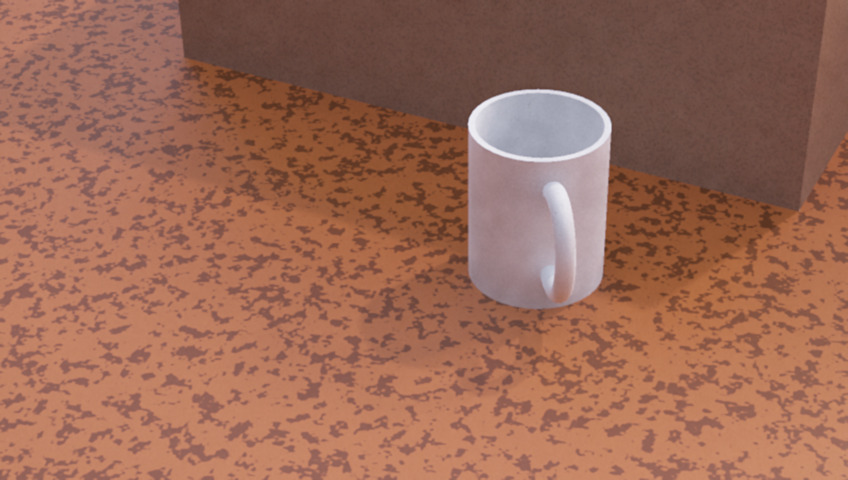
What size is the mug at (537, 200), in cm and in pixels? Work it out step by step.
Real span ≈ 11.0 cm
Edge pixels: (535, 308), (540, 90)
Span in the image = √((540 - 535)² + (308 - 90)²) = 218 px
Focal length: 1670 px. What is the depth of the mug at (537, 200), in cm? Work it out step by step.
Depth = focal length × real span / span in the image = 1670 × 11.0 / 218 = 84.3 cm
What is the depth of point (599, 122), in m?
0.822
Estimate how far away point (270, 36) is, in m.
1.015
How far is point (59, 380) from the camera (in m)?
0.790
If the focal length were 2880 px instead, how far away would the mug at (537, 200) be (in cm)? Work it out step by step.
Depth = focal length × real span / span in the image = 2880 × 11.0 / 218 = 145.3 cm
